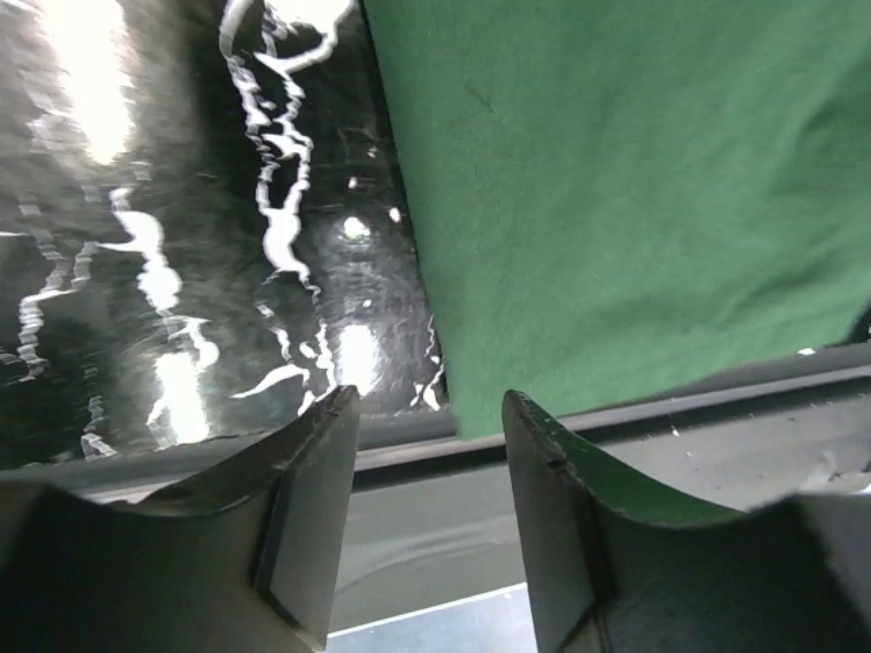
Query: Give the along-axis distance from the fingertip plane to the green cloth at column 636, row 173. Give it in mm.
Result: about 60 mm
Query: L/R offset to the green cloth at column 636, row 173 from the tips, in mm?
Result: 62 mm right
